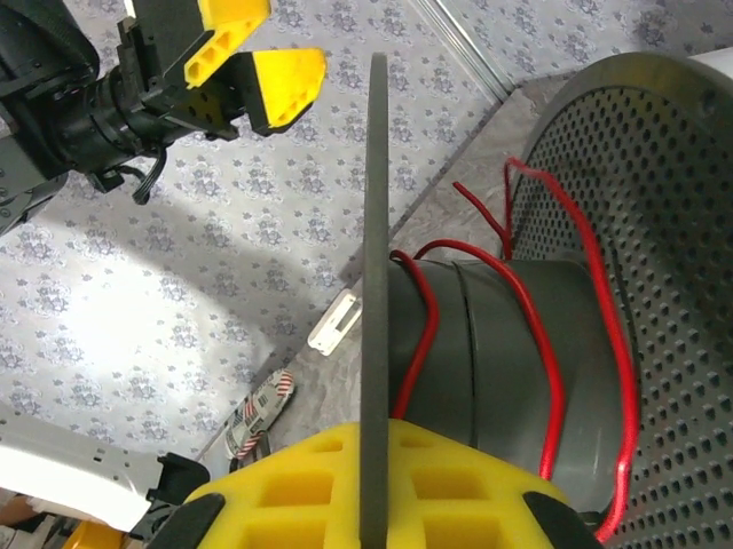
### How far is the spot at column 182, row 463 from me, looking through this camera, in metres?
0.511 metres from the camera.

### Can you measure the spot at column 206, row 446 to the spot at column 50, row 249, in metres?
Looks like 0.436 metres.

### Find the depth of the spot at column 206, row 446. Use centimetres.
Somewhere near 83.9 centimetres.

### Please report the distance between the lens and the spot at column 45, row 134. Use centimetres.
Roughly 31.7 centimetres.

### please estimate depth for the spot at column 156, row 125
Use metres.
Somewhere near 0.300 metres.

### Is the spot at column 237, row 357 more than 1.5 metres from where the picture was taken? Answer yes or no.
No.

